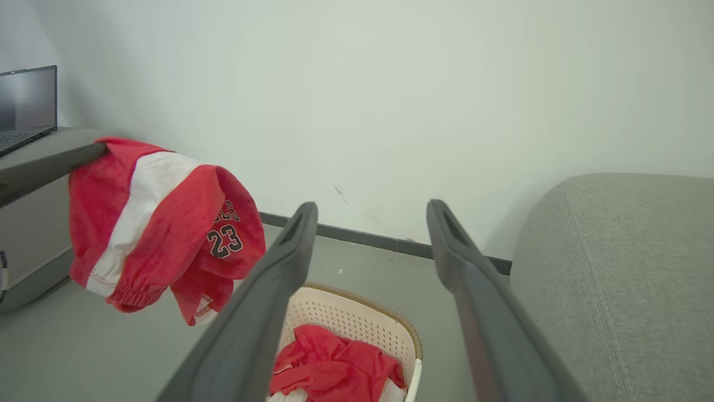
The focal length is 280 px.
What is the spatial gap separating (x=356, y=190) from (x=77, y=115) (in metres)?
1.229

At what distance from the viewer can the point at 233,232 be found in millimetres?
264

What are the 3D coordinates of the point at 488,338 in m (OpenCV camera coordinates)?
(0.029, 0.031, 0.061)

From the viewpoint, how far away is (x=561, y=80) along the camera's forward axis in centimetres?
40.5

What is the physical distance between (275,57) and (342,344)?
1.954ft

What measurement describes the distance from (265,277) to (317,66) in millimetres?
559

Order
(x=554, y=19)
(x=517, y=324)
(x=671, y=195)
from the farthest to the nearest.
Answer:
(x=554, y=19) > (x=671, y=195) > (x=517, y=324)

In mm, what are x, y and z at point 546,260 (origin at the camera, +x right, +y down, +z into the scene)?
(239, 81, 349)

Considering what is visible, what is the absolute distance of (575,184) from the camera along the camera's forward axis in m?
0.393

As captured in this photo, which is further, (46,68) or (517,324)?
(46,68)

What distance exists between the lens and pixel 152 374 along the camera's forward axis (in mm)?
566

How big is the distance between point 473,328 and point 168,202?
0.234m

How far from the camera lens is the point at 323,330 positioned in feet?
1.793

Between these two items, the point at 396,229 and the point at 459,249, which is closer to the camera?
the point at 459,249

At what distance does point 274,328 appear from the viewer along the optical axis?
2.81 inches

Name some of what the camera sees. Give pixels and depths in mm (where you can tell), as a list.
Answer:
- cream basket [357, 318]: 506 mm
- laptop [28, 103]

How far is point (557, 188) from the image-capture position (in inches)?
16.53

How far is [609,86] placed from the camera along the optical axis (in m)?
0.384
